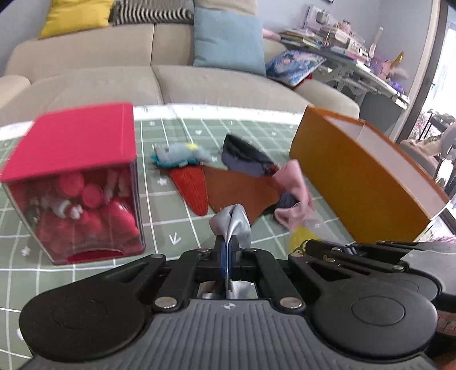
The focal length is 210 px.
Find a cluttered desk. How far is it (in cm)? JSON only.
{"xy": [356, 63], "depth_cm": 89.8}
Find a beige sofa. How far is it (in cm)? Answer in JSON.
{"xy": [171, 82], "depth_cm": 68.4}
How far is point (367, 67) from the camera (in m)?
0.976
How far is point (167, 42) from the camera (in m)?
0.956
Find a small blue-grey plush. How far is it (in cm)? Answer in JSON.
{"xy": [179, 154], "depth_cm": 30.0}
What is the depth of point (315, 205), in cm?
32.2
